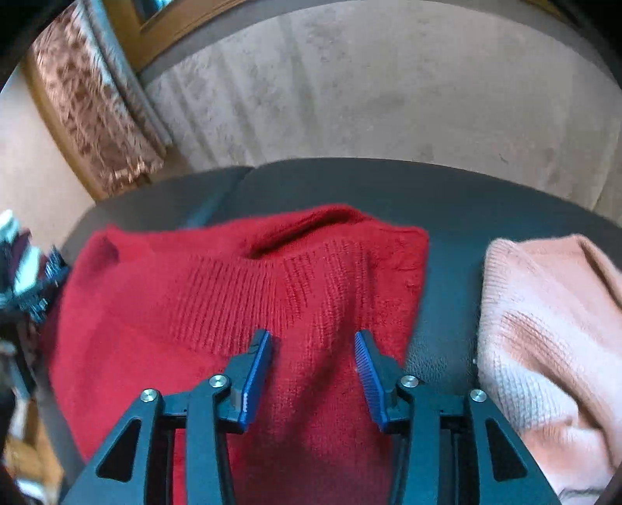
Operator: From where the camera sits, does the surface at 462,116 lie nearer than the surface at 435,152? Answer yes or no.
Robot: Yes
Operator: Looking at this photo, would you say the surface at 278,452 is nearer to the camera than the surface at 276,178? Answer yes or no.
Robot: Yes
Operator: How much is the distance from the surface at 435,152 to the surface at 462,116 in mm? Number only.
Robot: 107
